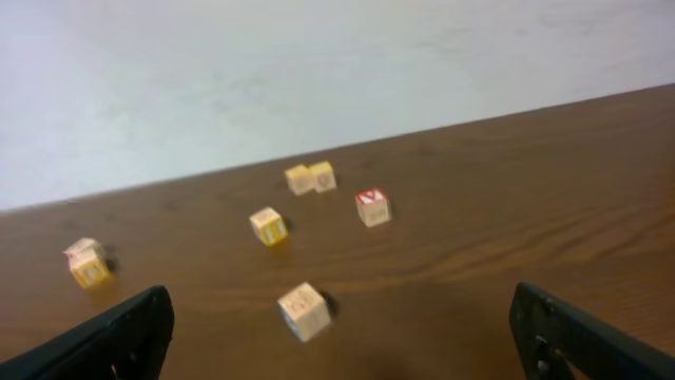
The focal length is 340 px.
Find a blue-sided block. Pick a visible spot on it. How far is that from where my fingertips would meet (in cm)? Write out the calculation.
Where the fingertips would meet: pixel (333, 314), depth ≈ 9.5 cm
Blue-sided block: pixel (304, 309), depth ≈ 27.8 cm
Forward = object depth - fingertip depth = 27.8 - 9.5 = 18.3 cm
Right of the fingertips ≈ -2.4 cm
Down from the fingertips ≈ 6.4 cm
Distance = √(forward² + right² + down²) = √(18.3² + (-2.4)² + 6.4²) = 19.5 cm
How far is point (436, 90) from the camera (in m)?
0.559
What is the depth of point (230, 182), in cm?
58.5
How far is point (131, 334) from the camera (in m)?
0.078
